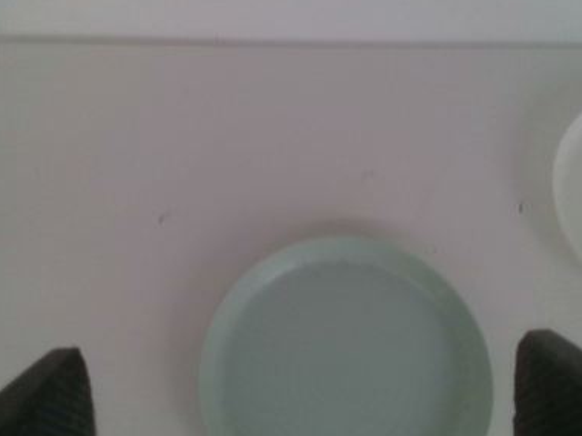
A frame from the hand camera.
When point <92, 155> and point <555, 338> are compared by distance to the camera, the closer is point <555, 338>.
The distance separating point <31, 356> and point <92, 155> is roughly 6 in.
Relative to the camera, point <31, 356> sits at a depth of 18 in.
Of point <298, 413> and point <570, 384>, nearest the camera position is point <570, 384>.
